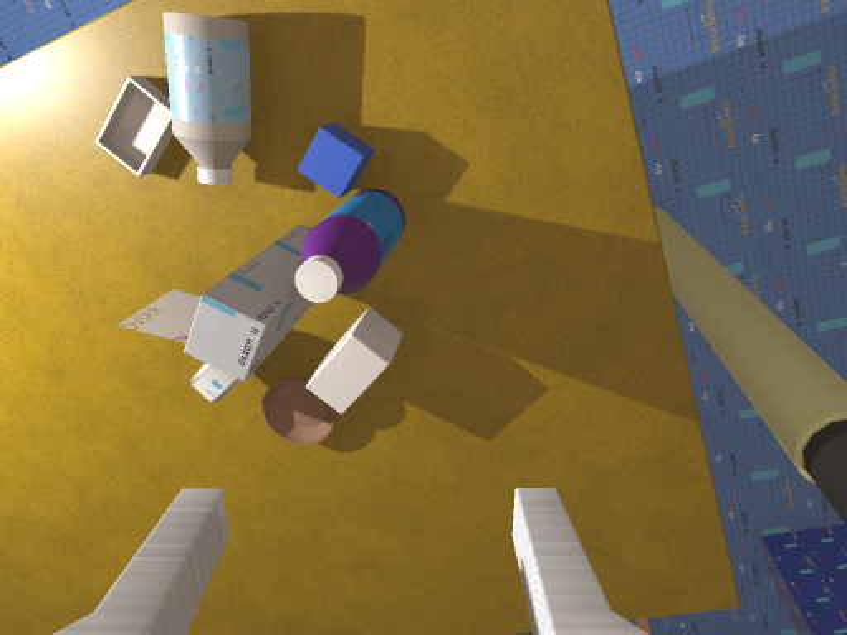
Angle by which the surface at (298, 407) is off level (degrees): 0°
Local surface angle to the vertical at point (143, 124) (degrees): 90°
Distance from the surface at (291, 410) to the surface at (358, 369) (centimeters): 15.1 cm
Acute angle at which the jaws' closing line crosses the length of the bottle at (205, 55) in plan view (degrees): 85°
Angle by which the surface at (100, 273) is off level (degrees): 0°
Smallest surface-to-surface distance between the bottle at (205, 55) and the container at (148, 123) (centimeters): 1.1 cm
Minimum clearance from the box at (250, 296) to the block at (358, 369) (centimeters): 4.5 cm
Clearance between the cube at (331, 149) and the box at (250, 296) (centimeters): 5.6 cm
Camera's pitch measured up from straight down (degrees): 25°
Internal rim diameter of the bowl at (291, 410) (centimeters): 7.8 cm
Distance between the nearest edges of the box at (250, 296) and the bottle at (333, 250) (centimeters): 1.4 cm
